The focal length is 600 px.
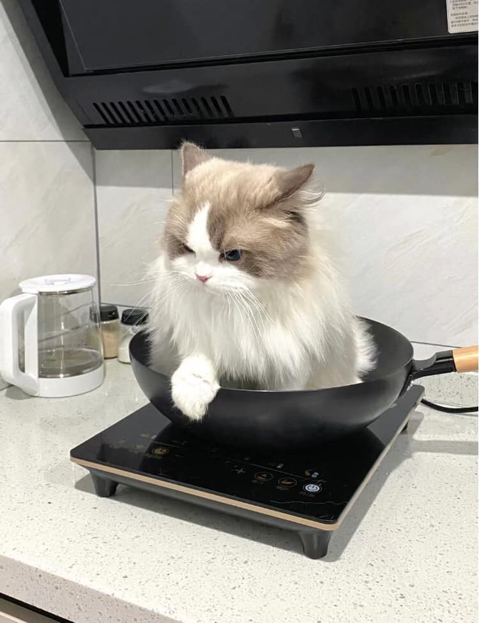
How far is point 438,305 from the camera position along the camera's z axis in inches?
52.4

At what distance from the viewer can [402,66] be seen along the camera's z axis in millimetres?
1074

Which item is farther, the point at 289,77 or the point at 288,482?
the point at 289,77

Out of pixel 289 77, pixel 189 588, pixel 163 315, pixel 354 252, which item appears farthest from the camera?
pixel 354 252

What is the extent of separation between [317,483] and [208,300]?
30 centimetres

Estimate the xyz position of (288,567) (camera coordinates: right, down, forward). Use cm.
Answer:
(6, 33, 77)

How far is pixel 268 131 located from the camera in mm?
1316

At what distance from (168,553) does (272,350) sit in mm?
311

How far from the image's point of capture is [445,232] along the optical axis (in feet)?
4.22

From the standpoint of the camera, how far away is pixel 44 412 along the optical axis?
1250 millimetres

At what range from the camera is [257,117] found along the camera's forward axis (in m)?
1.30

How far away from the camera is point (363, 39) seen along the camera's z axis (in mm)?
1054

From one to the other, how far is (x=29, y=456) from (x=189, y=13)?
0.87 meters

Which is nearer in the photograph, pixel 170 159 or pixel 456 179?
pixel 456 179

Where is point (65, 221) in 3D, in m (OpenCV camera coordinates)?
(-0.44, -0.23, 1.53)

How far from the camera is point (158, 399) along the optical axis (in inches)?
36.0

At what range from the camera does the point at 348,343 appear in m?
0.99

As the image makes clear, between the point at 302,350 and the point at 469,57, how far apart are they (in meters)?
0.59

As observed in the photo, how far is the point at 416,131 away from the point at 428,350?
0.48 m

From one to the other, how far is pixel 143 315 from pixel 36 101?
56cm

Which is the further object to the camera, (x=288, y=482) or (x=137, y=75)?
(x=137, y=75)

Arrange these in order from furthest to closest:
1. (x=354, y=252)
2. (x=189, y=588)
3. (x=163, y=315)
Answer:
(x=354, y=252)
(x=163, y=315)
(x=189, y=588)

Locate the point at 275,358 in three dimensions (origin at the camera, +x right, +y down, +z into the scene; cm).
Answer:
(5, 7, 89)
